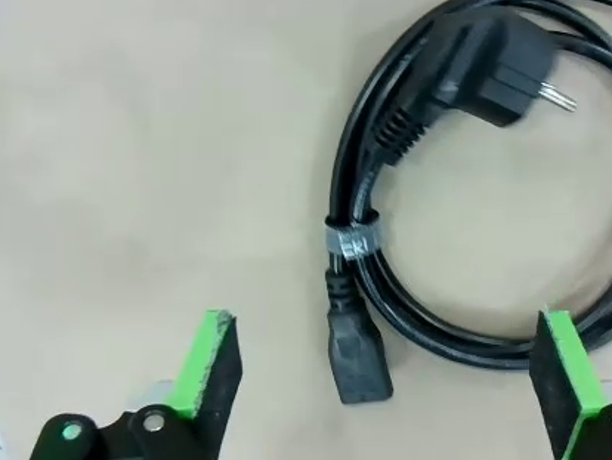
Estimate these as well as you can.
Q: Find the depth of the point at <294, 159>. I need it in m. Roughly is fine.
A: ~0.21 metres
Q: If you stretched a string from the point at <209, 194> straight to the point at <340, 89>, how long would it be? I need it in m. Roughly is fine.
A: ~0.07 metres
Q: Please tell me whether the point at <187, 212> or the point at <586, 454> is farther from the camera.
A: The point at <187, 212>
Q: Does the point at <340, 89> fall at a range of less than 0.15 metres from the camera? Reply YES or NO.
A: NO
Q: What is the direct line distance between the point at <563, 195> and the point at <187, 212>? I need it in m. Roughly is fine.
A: ~0.15 metres
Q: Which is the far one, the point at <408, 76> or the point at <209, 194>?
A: The point at <209, 194>
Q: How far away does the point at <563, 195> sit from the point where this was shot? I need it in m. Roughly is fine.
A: ~0.20 metres
